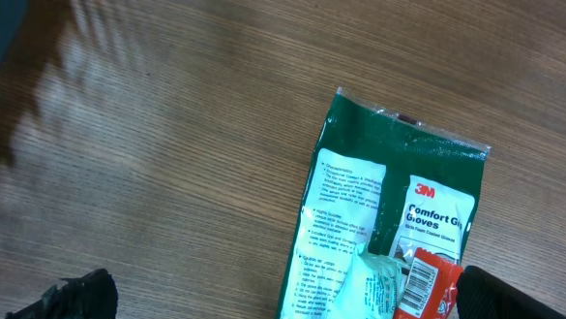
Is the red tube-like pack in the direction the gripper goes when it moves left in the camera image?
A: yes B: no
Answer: B
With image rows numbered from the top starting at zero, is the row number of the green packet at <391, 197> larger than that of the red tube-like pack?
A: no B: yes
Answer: A
